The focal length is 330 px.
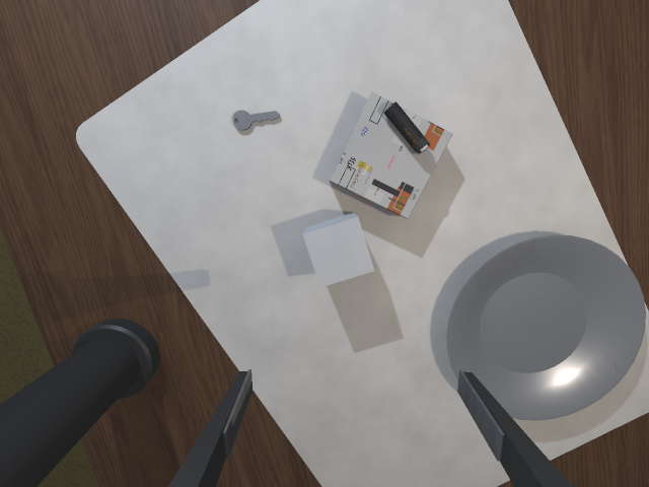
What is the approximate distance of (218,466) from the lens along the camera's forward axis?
0.103 metres

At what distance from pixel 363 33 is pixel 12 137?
373mm

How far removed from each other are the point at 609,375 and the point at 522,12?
0.394 meters

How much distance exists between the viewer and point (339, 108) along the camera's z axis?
331mm

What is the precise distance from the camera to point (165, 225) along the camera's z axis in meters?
0.352

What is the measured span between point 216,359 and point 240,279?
0.103 metres

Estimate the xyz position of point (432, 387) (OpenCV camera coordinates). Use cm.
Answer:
(12.8, 17.1, 38.7)

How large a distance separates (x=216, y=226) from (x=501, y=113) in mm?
320

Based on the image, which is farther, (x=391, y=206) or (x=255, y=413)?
(x=255, y=413)

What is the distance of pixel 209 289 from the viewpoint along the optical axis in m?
0.365

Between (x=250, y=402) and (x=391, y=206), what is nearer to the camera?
(x=391, y=206)

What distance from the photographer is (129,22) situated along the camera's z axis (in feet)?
1.040

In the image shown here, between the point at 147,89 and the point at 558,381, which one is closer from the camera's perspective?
the point at 147,89

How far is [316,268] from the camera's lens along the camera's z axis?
30.6 cm

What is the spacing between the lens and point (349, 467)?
16.01 inches

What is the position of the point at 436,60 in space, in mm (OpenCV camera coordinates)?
(111, -182, 323)

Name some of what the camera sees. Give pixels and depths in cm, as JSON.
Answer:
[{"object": "cube", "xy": [338, 250], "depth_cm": 30.3}, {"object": "key", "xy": [249, 119], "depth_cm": 32.9}, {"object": "plate", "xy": [548, 326], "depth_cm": 36.9}, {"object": "battery", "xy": [407, 128], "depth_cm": 29.3}, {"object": "box", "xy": [387, 159], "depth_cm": 31.1}]

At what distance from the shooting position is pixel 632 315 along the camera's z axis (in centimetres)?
34.9
